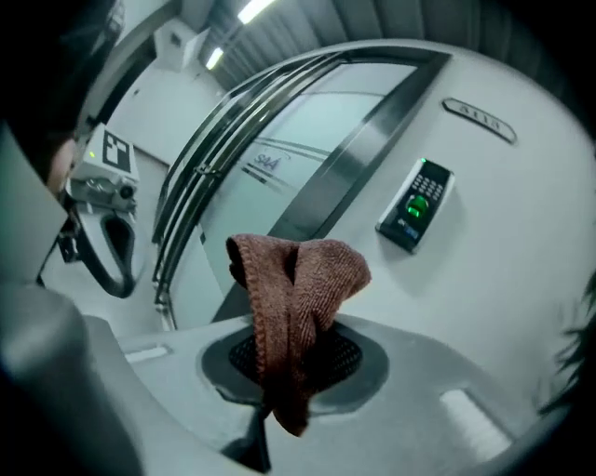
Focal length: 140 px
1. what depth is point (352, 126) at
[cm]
42.0cm
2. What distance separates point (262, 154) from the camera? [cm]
66.3cm
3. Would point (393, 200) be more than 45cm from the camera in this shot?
Nope
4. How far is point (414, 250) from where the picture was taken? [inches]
7.6in
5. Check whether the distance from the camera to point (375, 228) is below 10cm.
Nope
